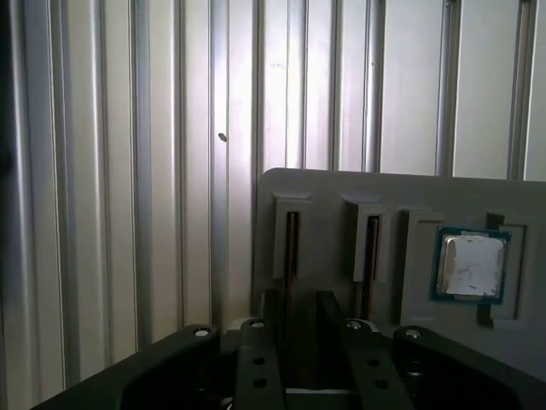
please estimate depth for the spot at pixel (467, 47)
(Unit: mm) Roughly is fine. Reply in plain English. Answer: The z-distance from the camera to the spot at pixel (467, 47) is 173 mm.
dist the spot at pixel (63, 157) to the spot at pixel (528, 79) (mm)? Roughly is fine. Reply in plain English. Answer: The spot at pixel (528, 79) lies at a distance from the spot at pixel (63, 157) of about 246 mm.
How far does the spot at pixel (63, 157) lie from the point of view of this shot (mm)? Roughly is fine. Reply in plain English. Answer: The distance from the camera to the spot at pixel (63, 157) comes out to 173 mm.
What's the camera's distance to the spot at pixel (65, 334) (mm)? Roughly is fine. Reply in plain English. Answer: Seen from the camera, the spot at pixel (65, 334) lies at a depth of 180 mm.
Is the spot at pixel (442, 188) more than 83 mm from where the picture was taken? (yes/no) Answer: yes
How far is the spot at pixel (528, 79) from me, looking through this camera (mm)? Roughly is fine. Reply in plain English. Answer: The estimated depth of the spot at pixel (528, 79) from the camera is 175 mm.
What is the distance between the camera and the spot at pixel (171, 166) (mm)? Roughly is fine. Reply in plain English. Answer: The camera sees the spot at pixel (171, 166) at a depth of 174 mm.
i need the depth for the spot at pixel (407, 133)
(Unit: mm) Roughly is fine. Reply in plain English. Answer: The range from the camera to the spot at pixel (407, 133) is 176 mm.
